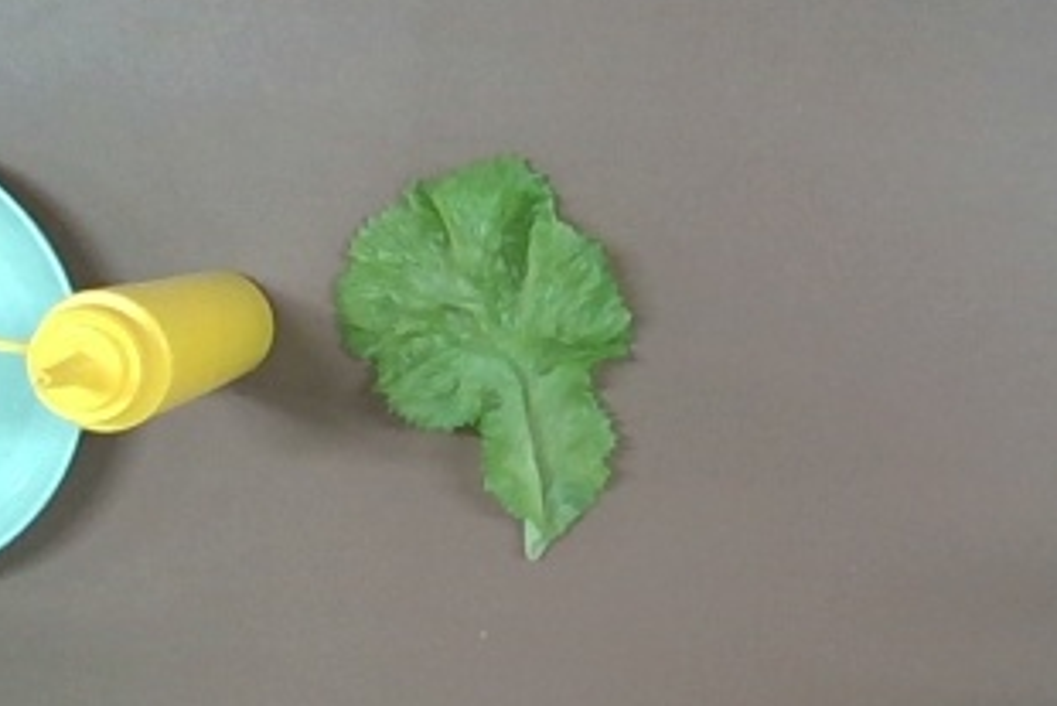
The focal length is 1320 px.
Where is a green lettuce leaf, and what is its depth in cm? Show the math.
Location: (482, 308)
Endpoints: (395, 207), (609, 463)
Apparent size = sqrt((609 - 395)**2 + (463 - 207)**2) = 334 px
True size ~ 14.3 cm
Depth = focal length * true size / apparent size = 1320 * 14.3 / 334 = 56.5 cm
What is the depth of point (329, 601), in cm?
59.6
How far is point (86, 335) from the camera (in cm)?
42.4
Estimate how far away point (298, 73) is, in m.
0.559
